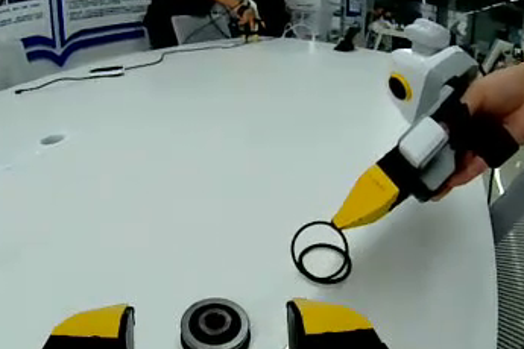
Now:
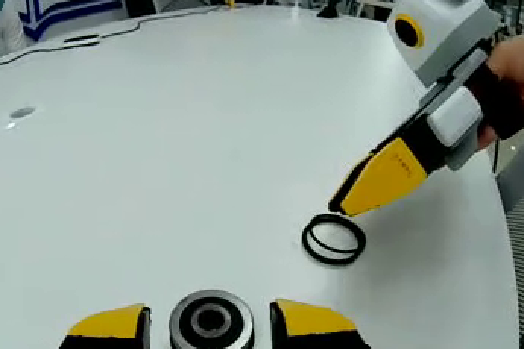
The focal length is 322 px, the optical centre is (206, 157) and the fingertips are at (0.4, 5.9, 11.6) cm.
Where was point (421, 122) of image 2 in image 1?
[396, 149]
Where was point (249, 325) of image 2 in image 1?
[246, 326]
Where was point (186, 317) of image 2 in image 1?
[194, 319]
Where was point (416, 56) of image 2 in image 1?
[406, 102]
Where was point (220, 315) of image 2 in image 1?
[223, 318]
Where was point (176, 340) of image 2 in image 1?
[186, 337]
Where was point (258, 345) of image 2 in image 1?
[254, 343]
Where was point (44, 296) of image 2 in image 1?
[74, 299]
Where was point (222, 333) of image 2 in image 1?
[223, 331]
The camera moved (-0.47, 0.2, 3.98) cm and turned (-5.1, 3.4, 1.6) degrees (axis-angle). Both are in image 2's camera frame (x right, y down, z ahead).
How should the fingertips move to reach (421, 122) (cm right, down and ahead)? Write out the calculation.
Match in image 1: (396, 149)
Lens distortion: too large to triangulate
Depth ≈ 14.5 cm
Right of the camera ≈ 11.6 cm
Down from the camera ≈ -1.9 cm
Offset = (right, down, depth) − fingertips = (11.6, -1.9, 14.5) − (0.4, 5.9, 11.6) = (11.2, -7.8, 2.9) cm
Is that point where the fingertips would close? no
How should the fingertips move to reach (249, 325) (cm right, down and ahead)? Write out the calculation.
Match in image 1: (246, 326)
Lens distortion: too large to triangulate
Depth ≈ 14.0 cm
Right of the camera ≈ 2.1 cm
Down from the camera ≈ 8.1 cm
Offset = (right, down, depth) − fingertips = (2.1, 8.1, 14.0) − (0.4, 5.9, 11.6) = (1.7, 2.2, 2.4) cm
Is that point where the fingertips would close? no
